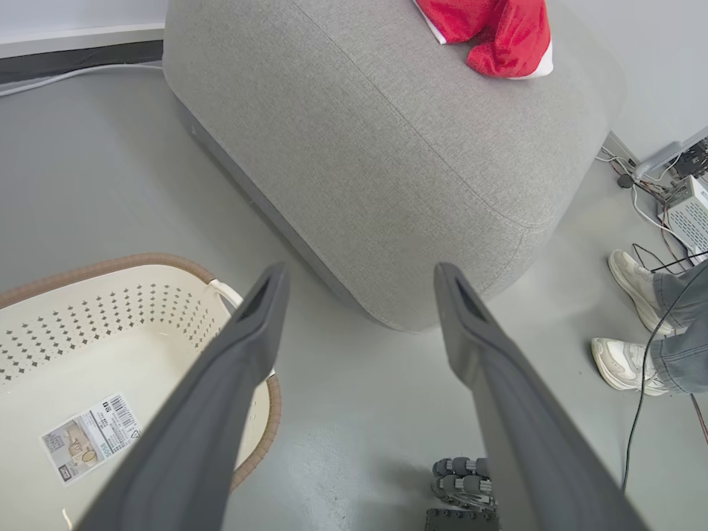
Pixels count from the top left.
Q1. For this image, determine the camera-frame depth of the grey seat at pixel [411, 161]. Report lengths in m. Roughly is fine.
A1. Approximately 0.36 meters.

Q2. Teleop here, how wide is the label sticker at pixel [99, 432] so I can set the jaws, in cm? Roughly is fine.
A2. About 6 centimeters across.

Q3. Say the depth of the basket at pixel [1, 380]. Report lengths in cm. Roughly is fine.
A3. About 34 centimeters from the camera.

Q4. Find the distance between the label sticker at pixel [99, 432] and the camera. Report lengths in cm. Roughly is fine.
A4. 38 centimeters or so.

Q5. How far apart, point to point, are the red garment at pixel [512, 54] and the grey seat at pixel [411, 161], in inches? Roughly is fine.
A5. Around 7 inches, point to point.

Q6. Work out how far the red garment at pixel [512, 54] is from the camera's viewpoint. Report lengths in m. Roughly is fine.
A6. That's 0.39 meters.

